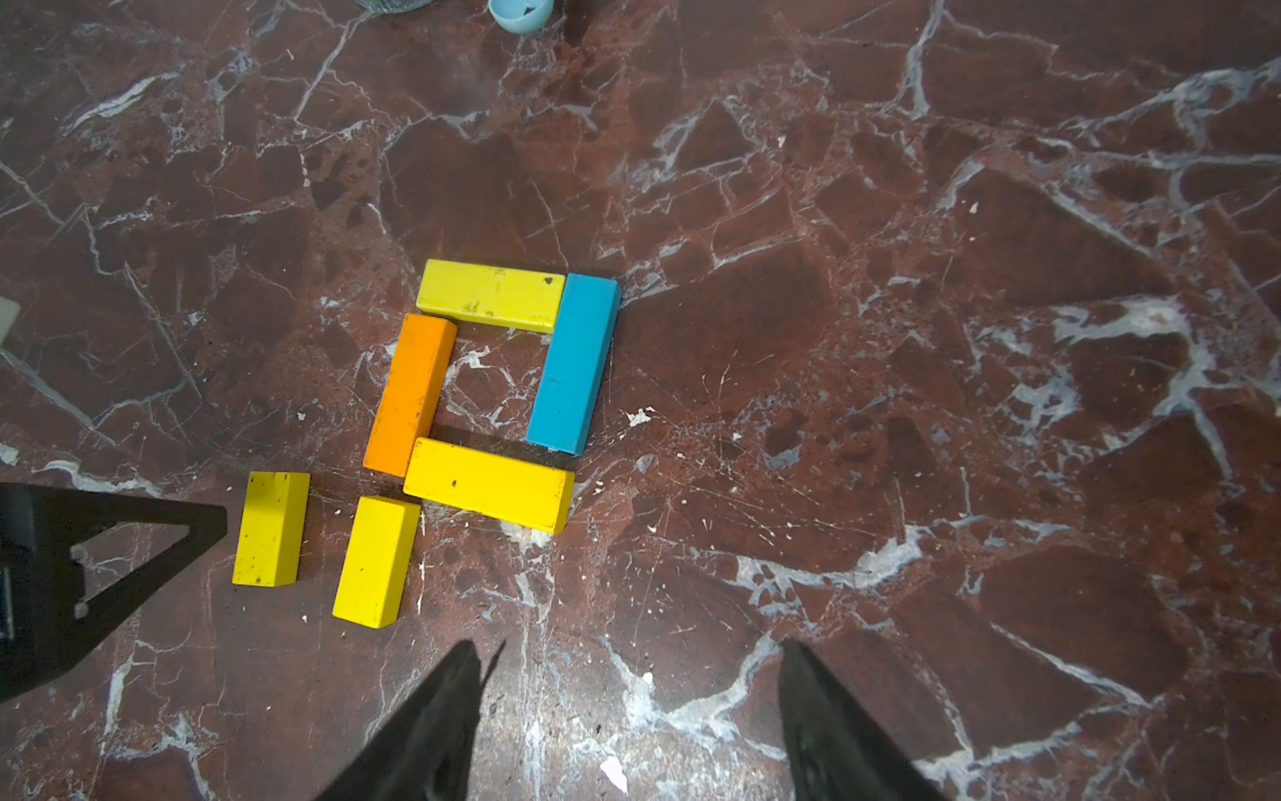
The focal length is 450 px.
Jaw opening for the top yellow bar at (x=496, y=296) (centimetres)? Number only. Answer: 3.2
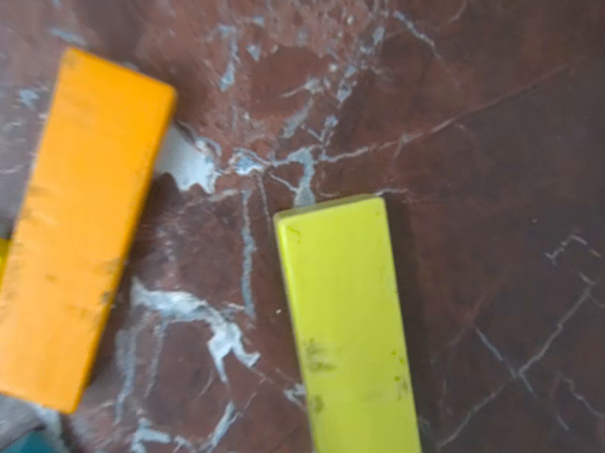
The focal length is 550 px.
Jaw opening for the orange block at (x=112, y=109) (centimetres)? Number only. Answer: 2.9
